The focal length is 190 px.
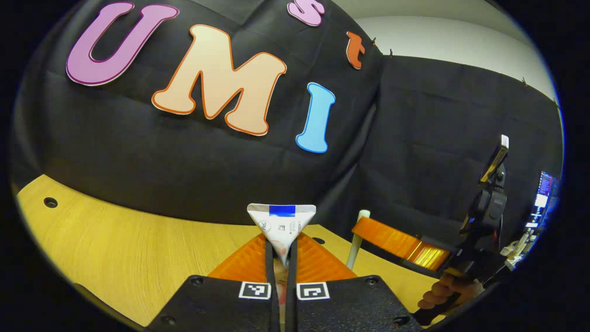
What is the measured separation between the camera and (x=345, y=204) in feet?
3.08

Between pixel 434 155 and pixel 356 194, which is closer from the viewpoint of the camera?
pixel 434 155

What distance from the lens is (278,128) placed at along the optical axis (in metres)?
0.60

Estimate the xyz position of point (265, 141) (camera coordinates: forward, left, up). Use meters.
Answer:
(0.576, 0.092, 0.086)

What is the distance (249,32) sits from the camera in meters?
0.44

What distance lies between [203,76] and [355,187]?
933 mm

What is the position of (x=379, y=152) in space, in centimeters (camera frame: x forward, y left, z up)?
(96.0, -46.6, 7.6)

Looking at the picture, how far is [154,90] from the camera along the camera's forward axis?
33.0cm

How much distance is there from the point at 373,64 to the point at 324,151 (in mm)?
748

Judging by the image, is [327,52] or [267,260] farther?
[327,52]

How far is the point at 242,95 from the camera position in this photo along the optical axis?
0.50 meters

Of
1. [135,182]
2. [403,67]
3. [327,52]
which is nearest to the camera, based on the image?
[135,182]

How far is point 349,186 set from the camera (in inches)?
37.37

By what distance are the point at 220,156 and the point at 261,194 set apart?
20.0 cm

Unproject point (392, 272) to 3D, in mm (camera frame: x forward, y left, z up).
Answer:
(447, -312, -389)

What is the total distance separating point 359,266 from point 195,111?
0.69 m

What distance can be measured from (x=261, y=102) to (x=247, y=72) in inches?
4.61

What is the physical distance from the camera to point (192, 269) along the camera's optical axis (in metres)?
0.28

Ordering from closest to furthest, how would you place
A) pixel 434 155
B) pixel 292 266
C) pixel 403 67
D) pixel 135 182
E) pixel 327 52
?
pixel 292 266 → pixel 135 182 → pixel 327 52 → pixel 434 155 → pixel 403 67

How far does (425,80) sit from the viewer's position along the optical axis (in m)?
0.79

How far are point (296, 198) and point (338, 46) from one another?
802 mm

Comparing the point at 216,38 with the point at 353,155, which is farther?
the point at 353,155

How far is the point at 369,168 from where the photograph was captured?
981 mm
